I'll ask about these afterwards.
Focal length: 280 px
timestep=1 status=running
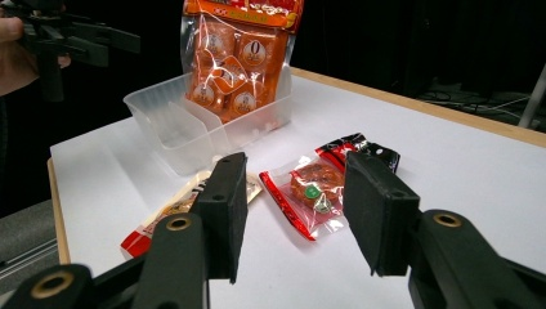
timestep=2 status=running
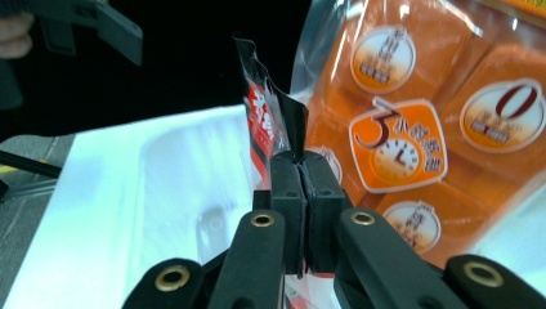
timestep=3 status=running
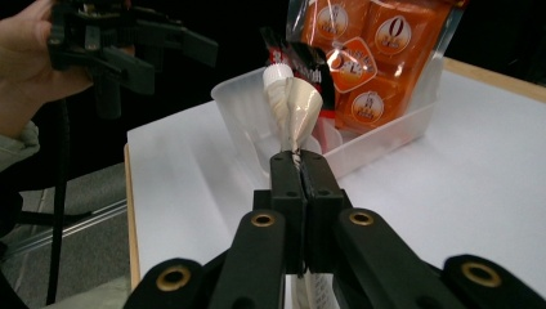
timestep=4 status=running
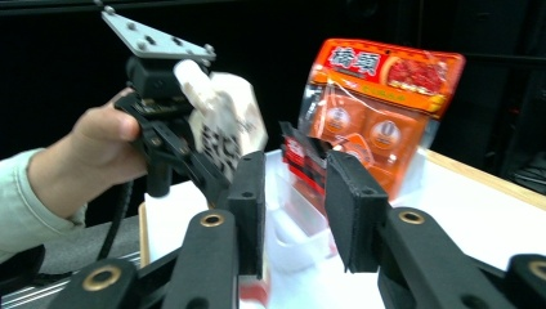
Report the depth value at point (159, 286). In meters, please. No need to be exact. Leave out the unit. 0.06
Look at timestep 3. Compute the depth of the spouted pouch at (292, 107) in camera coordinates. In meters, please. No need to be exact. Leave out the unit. 0.14
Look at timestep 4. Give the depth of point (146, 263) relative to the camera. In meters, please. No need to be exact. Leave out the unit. 0.37
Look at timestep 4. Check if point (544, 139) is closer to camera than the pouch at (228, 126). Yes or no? no
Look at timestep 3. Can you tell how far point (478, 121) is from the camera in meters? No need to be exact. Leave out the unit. 0.34
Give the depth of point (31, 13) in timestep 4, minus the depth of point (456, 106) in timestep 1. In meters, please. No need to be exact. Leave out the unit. -0.92
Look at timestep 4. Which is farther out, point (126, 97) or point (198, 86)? point (126, 97)
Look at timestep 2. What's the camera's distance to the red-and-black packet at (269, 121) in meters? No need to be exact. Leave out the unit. 0.13
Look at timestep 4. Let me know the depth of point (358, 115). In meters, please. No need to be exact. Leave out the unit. 0.38
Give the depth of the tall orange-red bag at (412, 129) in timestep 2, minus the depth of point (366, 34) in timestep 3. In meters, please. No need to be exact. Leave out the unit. -0.14
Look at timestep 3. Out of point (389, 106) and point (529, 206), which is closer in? point (529, 206)
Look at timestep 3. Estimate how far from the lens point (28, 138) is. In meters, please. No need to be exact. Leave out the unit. 0.29
